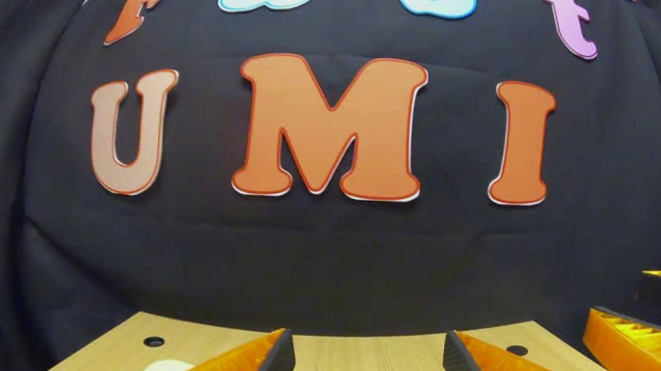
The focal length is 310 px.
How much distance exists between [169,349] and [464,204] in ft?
2.69

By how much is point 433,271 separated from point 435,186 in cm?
22.3

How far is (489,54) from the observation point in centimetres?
58.4

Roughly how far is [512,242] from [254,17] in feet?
2.73

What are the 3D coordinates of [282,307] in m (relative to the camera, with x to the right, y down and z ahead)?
(-0.116, 0.310, 0.633)

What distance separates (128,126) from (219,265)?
0.42 meters

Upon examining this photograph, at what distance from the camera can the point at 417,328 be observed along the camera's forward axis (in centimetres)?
65.6

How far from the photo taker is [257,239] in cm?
61.1

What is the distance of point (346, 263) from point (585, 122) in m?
0.75

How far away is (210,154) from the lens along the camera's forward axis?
58.0 centimetres

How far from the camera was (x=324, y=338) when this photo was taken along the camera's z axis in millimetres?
666

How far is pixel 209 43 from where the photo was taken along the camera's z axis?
0.56m

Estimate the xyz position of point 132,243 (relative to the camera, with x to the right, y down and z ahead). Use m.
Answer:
(-0.481, 0.144, 0.610)

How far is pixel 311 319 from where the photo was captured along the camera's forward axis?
639 millimetres

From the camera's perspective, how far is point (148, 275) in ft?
2.04

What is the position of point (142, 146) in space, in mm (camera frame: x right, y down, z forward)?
(-415, -101, 574)

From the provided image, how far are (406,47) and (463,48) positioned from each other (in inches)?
5.50

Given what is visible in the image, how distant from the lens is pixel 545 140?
0.59 meters
